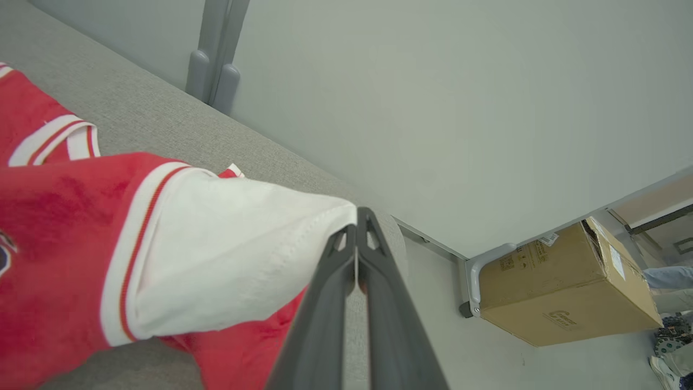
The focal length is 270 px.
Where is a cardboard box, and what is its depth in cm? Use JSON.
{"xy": [566, 290], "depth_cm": 67.0}
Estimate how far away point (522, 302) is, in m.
0.764
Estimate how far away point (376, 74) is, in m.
0.512
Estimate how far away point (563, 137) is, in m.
0.518
